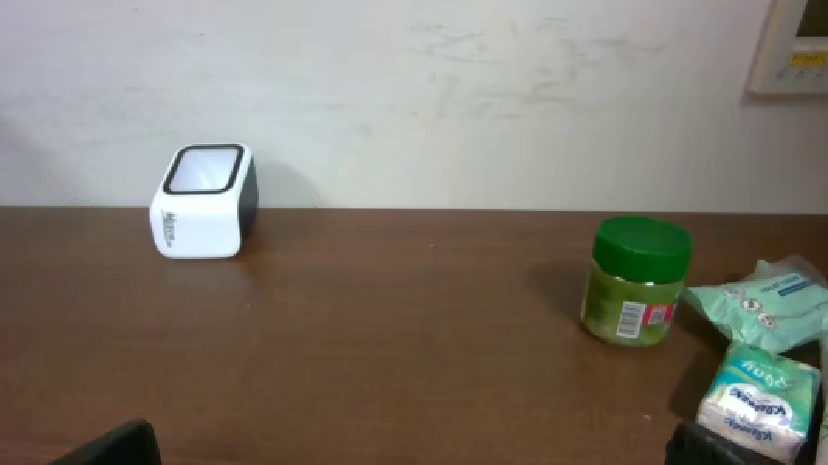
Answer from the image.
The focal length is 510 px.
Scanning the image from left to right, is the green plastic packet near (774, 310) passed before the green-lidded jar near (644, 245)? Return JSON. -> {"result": "no"}
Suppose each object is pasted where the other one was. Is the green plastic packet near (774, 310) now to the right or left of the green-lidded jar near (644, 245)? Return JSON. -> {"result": "left"}
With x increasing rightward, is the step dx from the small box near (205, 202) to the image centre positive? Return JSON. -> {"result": "yes"}
